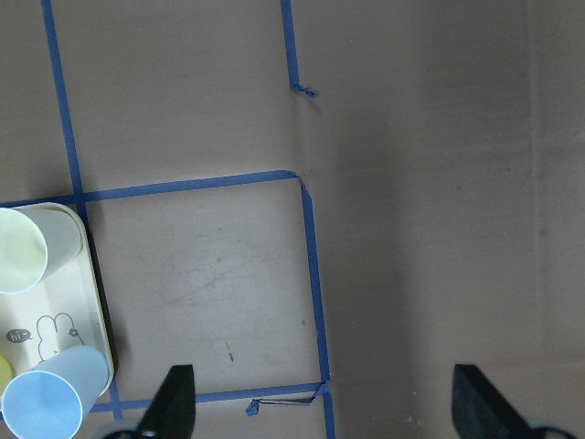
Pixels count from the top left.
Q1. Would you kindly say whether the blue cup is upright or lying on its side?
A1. Lying on its side

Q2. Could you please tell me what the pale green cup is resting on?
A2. A white tray

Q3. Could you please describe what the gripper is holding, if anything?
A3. The gripper is not holding anything.

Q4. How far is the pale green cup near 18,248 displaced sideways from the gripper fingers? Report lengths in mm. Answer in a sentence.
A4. To be in line with the pale green cup near 18,248, the fingertips should slide 311 mm to the left.

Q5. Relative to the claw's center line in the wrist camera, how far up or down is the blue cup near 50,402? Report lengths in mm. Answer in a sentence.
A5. Measured in the wrist cam image, the blue cup near 50,402's vertical distance from the end effector's aim line is 162 mm down.

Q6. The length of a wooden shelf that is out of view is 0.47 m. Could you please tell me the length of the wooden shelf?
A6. 0.47 m

